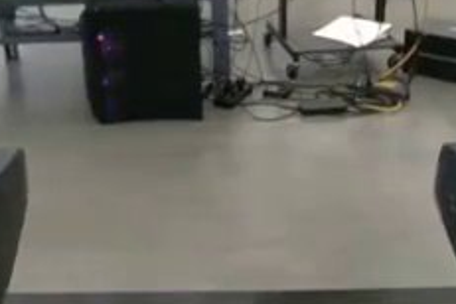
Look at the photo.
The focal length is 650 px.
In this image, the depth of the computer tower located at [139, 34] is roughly 2.7 m.
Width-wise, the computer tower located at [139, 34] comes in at 0.5 m.
